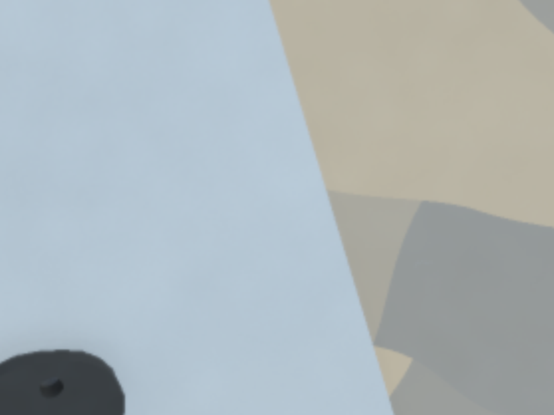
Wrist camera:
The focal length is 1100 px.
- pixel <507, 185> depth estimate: 0.20 metres.
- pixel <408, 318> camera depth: 0.20 metres.
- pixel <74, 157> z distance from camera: 0.16 metres.
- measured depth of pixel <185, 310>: 0.18 metres.
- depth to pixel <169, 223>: 0.17 metres.
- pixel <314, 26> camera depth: 0.17 metres.
